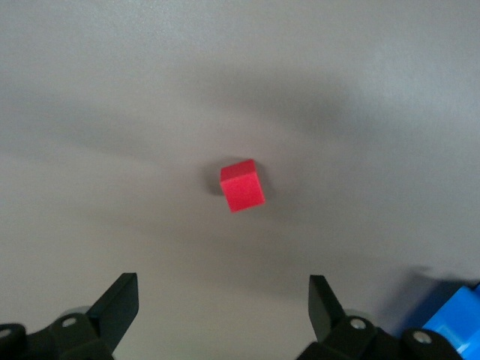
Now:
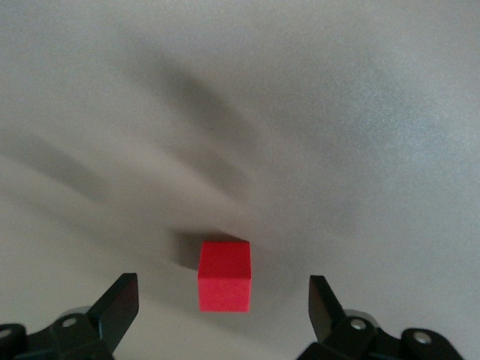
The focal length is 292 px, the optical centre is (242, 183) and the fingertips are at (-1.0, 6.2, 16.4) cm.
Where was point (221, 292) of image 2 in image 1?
[239, 186]
